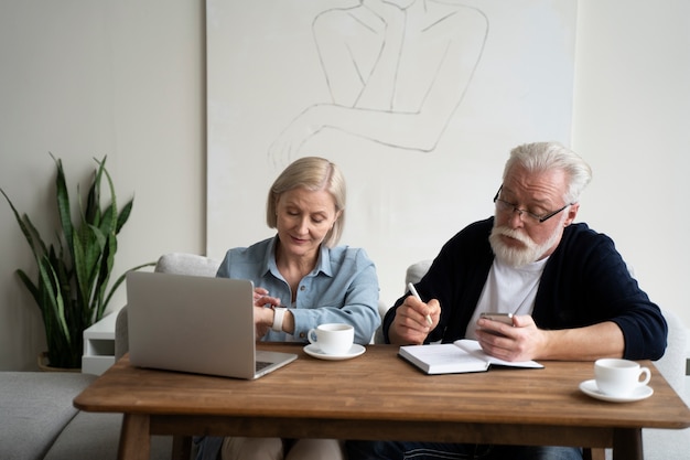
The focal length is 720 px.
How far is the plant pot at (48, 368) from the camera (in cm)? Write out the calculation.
Opposite edges: (39, 353), (79, 372)
True size ≈ 22.2 cm
Size in the image = √((79 − 39)² + (372 − 353)²) = 44 px
Distance from the camera = focal length × true size ÷ size in the image = 720 × 22.2 ÷ 44 = 363.3 cm
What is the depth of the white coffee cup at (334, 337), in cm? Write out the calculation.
Opposite edges: (308, 339), (354, 339)
True size ≈ 11.3 cm
Size in the image = 354 − 308 = 46 px
Distance from the camera = focal length × true size ÷ size in the image = 720 × 11.3 ÷ 46 = 176.9 cm
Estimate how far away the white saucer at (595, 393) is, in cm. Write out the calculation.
Opposite edges: (578, 386), (652, 394)
True size ≈ 15.5 cm
Size in the image = √((652 − 578)² + (394 − 386)²) = 74 px
Distance from the camera = focal length × true size ÷ size in the image = 720 × 15.5 ÷ 74 = 150.8 cm
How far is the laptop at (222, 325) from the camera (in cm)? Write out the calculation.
Opposite edges: (128, 340), (297, 356)
True size ≈ 37.7 cm
Size in the image = √((297 − 128)² + (356 − 340)²) = 170 px
Distance from the camera = focal length × true size ÷ size in the image = 720 × 37.7 ÷ 170 = 159.7 cm
